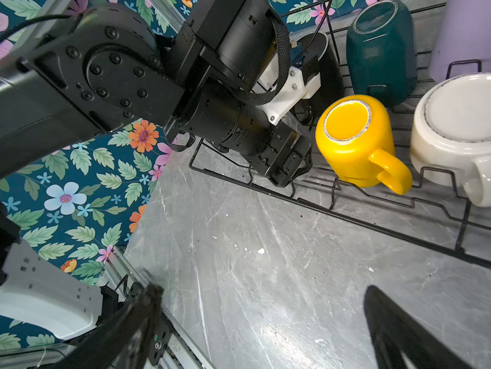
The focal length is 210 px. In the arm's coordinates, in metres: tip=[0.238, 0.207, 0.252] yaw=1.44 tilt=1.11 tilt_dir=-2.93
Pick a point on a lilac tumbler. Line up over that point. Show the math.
Lilac tumbler: at (483, 31)
Spot straight below the gripper: (364, 303)
Gap right in the picture ≈ 0.193 m
Gap up in the picture ≈ 0.223 m
Picture right, in the arm's axes = (cos(yaw), sin(yaw)) = (cos(1.44), sin(1.44)) = (0.130, 0.991)
Picture up, in the arm's axes = (-sin(yaw), cos(yaw)) = (-0.991, 0.130)
Move = gap right × picture right + gap up × picture up = 0.193 × (0.130, 0.991) + 0.223 × (-0.991, 0.130) = (-0.196, 0.220) m
Target = tip + move = (0.238, 0.207) + (-0.196, 0.220) = (0.042, 0.427) m
Distance to move = √((-0.196)² + 0.220²) = 0.295 m
Already lined up (within 0.02 m)? 0.295 ≥ 0.02, so no
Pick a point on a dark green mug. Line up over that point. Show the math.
Dark green mug: at (379, 41)
Spot straight below the gripper: (364, 303)
Gap right in the picture ≈ 0.104 m
Gap up in the picture ≈ 0.241 m
Picture right, in the arm's axes = (cos(yaw), sin(yaw)) = (cos(1.44), sin(1.44)) = (0.130, 0.991)
Picture up, in the arm's axes = (-sin(yaw), cos(yaw)) = (-0.991, 0.130)
Move = gap right × picture right + gap up × picture up = 0.104 × (0.130, 0.991) + 0.241 × (-0.991, 0.130) = (-0.225, 0.134) m
Target = tip + move = (0.238, 0.207) + (-0.225, 0.134) = (0.013, 0.341) m
Distance to move = √((-0.225)² + 0.134²) = 0.262 m
Already lined up (within 0.02 m)? 0.262 ≥ 0.02, so no
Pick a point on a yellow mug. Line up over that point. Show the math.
Yellow mug: at (353, 133)
Spot straight below the gripper: (364, 303)
Gap right in the picture ≈ 0.050 m (measured in the arm's xy plane; from this camera angle, the point appears left of the landing spot)
Gap up in the picture ≈ 0.146 m
Picture right, in the arm's axes = (cos(yaw), sin(yaw)) = (cos(1.44), sin(1.44)) = (0.130, 0.991)
Picture up, in the arm's axes = (-sin(yaw), cos(yaw)) = (-0.991, 0.130)
Move = gap right × picture right + gap up × picture up = 0.050 × (0.130, 0.991) + 0.146 × (-0.991, 0.130) = (-0.138, 0.069) m
Target = tip + move = (0.238, 0.207) + (-0.138, 0.069) = (0.100, 0.276) m
Distance to move = √((-0.138)² + 0.069²) = 0.154 m
Already lined up (within 0.02 m)? 0.154 ≥ 0.02, so no
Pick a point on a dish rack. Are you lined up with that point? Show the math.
Dish rack: at (451, 204)
Spot straight below the gripper: (364, 303)
Gap right in the picture ≈ 0.125 m
Gap up in the picture ≈ 0.096 m
Picture right, in the arm's axes = (cos(yaw), sin(yaw)) = (cos(1.44), sin(1.44)) = (0.130, 0.991)
Picture up, in the arm's axes = (-sin(yaw), cos(yaw)) = (-0.991, 0.130)
Move = gap right × picture right + gap up × picture up = 0.125 × (0.130, 0.991) + 0.096 × (-0.991, 0.130) = (-0.079, 0.136) m
Target = tip + move = (0.238, 0.207) + (-0.079, 0.136) = (0.159, 0.343) m
Distance to move = √((-0.079)² + 0.136²) = 0.157 m
Lined up (within 0.02 m)? 0.157 ≥ 0.02, so no
